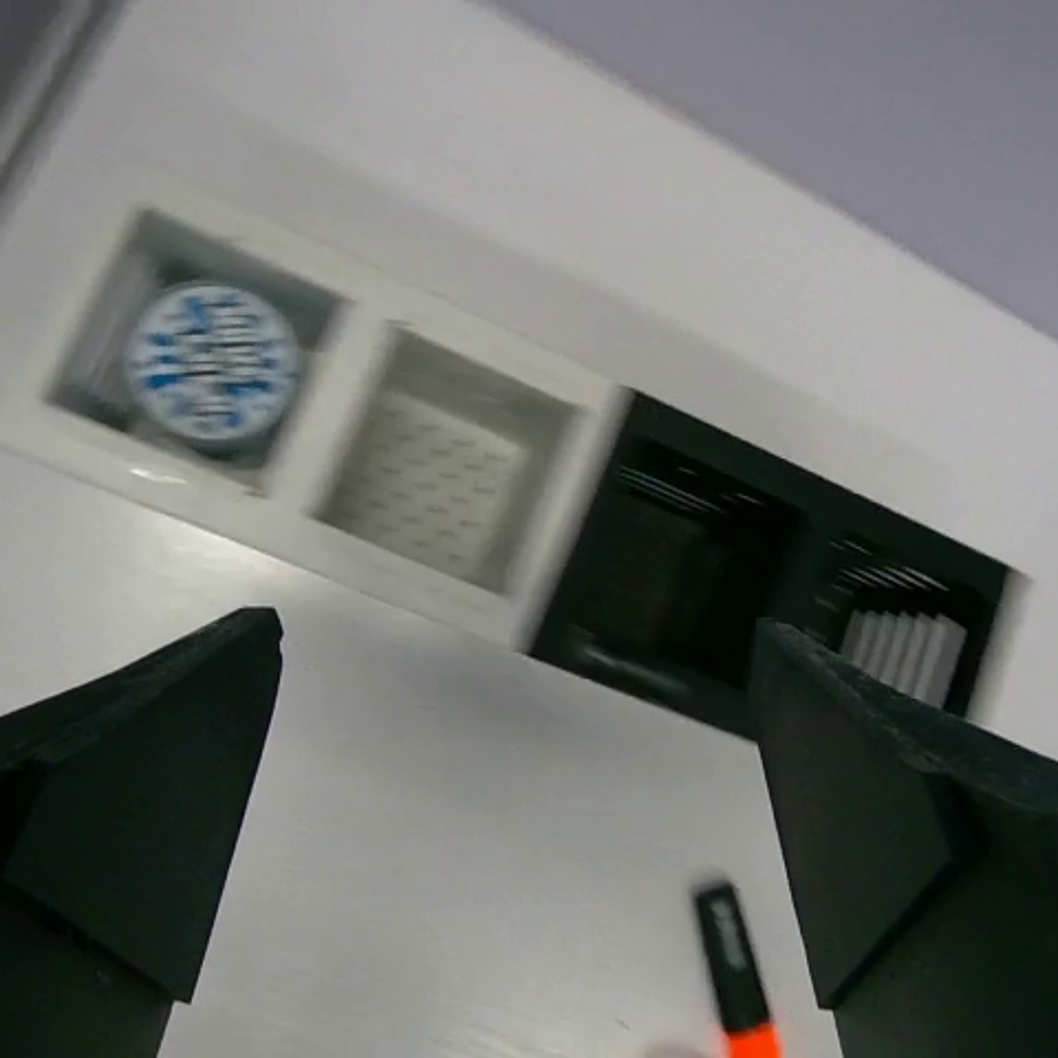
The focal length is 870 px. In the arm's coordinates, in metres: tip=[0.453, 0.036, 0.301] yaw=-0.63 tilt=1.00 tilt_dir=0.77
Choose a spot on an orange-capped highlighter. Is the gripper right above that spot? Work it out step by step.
Orange-capped highlighter: at (743, 1008)
Spot straight below the gripper: (385, 623)
Offset right in the picture: about 0.185 m
Offset up in the picture: about -0.197 m
Picture right, in the arm's axes = (cos(yaw), sin(yaw)) = (cos(-0.63), sin(-0.63)) = (0.808, -0.589)
Picture up, in the arm's axes = (-sin(yaw), cos(yaw)) = (0.589, 0.808)
Move = offset right * picture right + offset up * picture up = 0.185 * (0.808, -0.589) + (-0.197) * (0.589, 0.808) = (0.033, -0.268) m
Target = tip + move = (0.453, 0.036) + (0.033, -0.268) = (0.486, -0.232) m
Distance to move = sqrt(0.033^2 + (-0.268)^2) = 0.270 m
Lined up (within 0.02 m)? 0.270 >= 0.02, so no
